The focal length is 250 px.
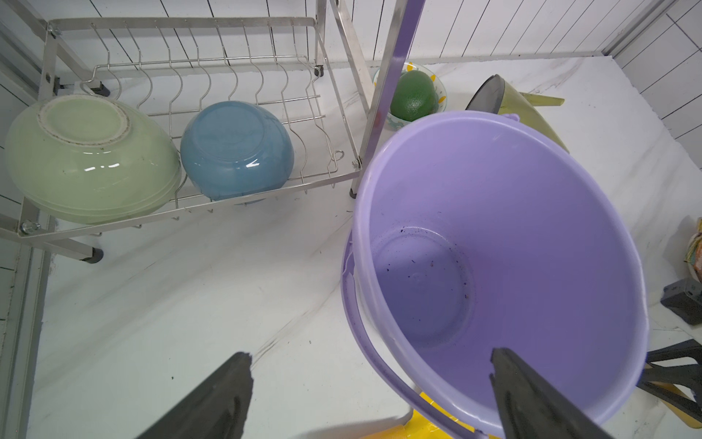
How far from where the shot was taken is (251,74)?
385mm

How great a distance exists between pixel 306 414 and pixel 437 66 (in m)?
0.556

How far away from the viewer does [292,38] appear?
0.376 m

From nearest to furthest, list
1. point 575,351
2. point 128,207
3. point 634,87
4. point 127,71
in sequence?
point 575,351, point 128,207, point 127,71, point 634,87

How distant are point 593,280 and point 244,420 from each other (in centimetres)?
24.5

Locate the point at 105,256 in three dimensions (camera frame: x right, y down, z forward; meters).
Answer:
(-0.284, 0.037, 0.270)

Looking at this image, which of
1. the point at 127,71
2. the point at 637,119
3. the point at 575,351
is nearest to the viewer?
the point at 575,351

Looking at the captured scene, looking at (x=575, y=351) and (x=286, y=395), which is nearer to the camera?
(x=575, y=351)

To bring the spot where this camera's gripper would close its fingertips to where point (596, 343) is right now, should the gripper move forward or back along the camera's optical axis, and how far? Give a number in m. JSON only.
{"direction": "forward", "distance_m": 0.076}

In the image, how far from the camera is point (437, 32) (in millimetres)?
464

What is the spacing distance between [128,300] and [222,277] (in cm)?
9.1

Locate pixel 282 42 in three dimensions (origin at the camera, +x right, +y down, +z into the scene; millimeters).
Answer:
(-125, -256, 379)

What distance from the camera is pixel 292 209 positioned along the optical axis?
32.7 cm

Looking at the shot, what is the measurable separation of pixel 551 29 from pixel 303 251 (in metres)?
0.680

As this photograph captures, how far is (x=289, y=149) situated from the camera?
281 mm

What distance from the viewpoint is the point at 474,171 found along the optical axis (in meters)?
0.239

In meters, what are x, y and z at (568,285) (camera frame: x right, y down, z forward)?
(0.172, 0.051, 0.207)

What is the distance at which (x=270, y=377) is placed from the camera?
0.260 meters

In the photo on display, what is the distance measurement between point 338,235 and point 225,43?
1.010ft

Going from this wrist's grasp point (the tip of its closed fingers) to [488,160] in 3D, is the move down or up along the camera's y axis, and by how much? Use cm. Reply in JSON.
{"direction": "up", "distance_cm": 10.2}

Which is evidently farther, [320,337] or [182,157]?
[320,337]

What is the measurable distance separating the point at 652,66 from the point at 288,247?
87.5 centimetres

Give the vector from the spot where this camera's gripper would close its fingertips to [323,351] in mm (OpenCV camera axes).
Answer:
(-45, 88, 182)

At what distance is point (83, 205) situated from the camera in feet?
0.652

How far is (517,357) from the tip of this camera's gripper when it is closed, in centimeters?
5.2

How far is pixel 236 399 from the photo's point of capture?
0.083 metres

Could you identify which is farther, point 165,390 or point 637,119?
point 637,119
